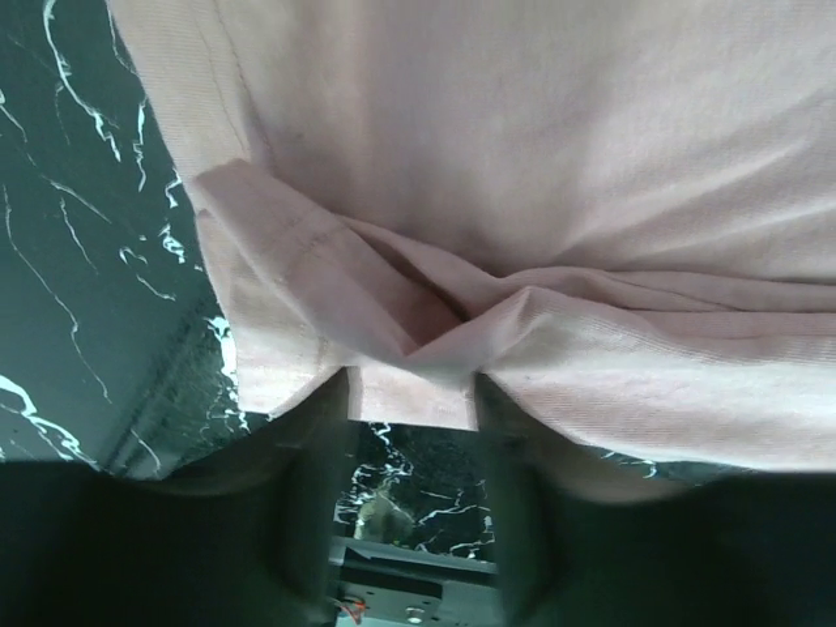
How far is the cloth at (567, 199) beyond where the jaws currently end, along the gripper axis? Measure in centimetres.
1.4
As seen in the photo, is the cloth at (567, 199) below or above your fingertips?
above
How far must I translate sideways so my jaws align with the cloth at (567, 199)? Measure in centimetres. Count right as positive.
+3.5
